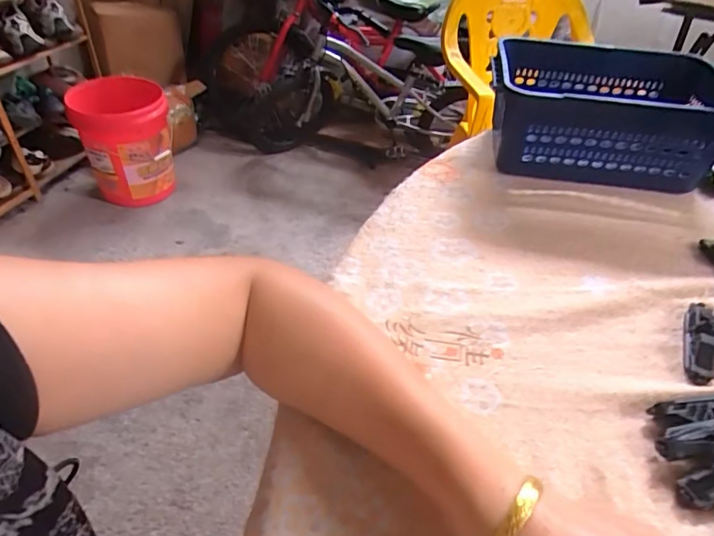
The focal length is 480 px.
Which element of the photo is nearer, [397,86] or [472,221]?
[472,221]

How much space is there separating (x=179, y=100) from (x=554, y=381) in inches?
65.90

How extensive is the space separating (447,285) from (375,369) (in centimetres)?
15.5

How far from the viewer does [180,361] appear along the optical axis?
10.90 inches

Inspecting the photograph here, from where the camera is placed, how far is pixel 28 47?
4.305 ft

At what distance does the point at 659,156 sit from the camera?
1.672ft

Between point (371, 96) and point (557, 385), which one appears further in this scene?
point (371, 96)

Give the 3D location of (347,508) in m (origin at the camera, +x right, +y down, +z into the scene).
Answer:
(-0.006, 0.138, 0.276)

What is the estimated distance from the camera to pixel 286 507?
275mm

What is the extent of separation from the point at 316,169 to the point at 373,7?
2.077 feet

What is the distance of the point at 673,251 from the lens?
460 millimetres

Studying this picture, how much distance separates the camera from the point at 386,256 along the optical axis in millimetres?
434

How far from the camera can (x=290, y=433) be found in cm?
30.6

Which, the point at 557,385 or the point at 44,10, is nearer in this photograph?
the point at 557,385

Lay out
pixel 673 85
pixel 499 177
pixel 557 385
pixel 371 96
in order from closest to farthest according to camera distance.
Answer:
pixel 557 385
pixel 499 177
pixel 673 85
pixel 371 96

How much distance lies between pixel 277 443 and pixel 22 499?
131 millimetres

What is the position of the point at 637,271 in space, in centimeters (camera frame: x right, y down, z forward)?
(25.6, 0.3, 43.6)

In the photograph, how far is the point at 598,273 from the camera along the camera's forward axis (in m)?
0.432

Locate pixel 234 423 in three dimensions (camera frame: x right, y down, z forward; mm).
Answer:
(-285, 362, 1119)

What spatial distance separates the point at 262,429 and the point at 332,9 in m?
1.176

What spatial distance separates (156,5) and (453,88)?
41.93 inches

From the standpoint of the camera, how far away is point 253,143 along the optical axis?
1878 millimetres

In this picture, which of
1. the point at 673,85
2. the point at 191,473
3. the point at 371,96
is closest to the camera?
the point at 673,85
